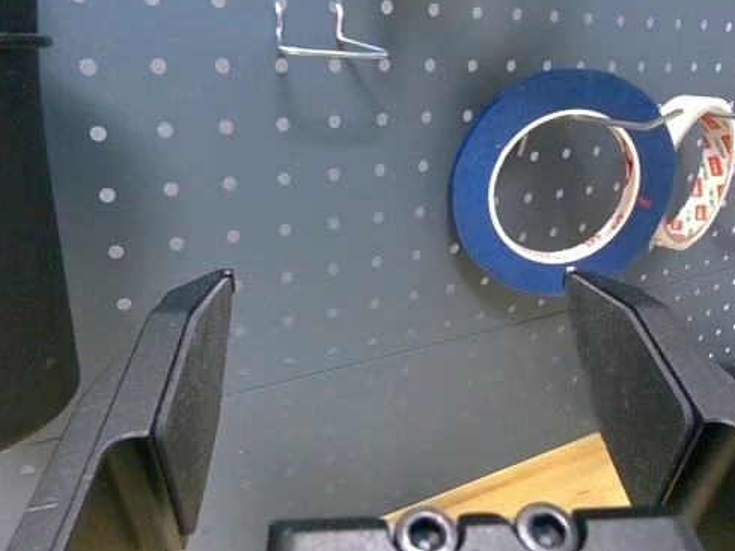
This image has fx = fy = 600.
Which is nearer in depth, pixel (488, 410) or the blue tape roll at (565, 175)?
(A) pixel (488, 410) (B) the blue tape roll at (565, 175)
(B)
How much distance separates the camera from pixel (100, 97)?
(A) 20.7 cm (B) 6.0 cm (C) 11.1 cm (D) 38.5 cm
(A)
How distant is pixel (526, 398) from the blue tape roll at (565, 175)?
(A) 8.9 cm (B) 16.3 cm (C) 30.0 cm
(B)
At what distance from the camera does pixel (672, 484) appear?
(A) 4.0 cm (B) 8.7 cm
(B)
How much farther than pixel (532, 231) is pixel (526, 398) from the camera?
(A) 12.8 cm (B) 23.7 cm (C) 6.9 cm
(C)
Find the distance between pixel (542, 425) and the camera.
(A) 43.7 cm (B) 10.9 cm (C) 21.8 cm
(A)
In this photo, does pixel (256, 109) lie less than 40 cm from the point the shot was taken from?
(A) No (B) Yes
(B)
Give an estimate of the distance between pixel (672, 484) and pixel (542, 425).
(A) 17.5 cm (B) 36.9 cm
(B)
